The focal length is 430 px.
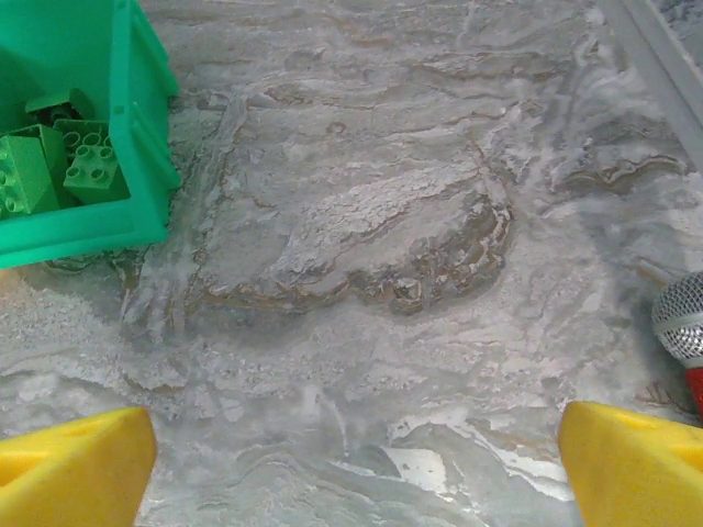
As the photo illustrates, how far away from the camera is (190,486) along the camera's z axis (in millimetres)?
235

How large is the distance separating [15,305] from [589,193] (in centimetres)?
39.1

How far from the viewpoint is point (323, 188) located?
302mm

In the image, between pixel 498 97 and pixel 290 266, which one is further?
pixel 498 97

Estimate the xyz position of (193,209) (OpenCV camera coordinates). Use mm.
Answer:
(-113, -39, 304)

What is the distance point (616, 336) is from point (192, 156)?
30.9 cm

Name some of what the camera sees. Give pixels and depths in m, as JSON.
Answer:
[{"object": "green bin", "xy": [142, 142], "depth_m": 0.239}]

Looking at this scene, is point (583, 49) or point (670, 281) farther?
point (583, 49)

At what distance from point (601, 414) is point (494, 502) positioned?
17.1 centimetres

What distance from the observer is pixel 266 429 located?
24.3 cm

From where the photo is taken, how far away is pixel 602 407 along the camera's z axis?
85mm

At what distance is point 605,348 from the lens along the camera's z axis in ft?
0.806

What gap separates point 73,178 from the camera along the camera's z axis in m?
0.271

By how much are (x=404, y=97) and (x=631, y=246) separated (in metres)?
0.189

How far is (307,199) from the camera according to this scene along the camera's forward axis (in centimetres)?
29.9

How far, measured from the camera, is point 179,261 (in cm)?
28.8

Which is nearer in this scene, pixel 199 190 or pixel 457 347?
pixel 457 347

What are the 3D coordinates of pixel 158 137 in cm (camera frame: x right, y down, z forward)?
(-11.8, -7.7, 25.9)
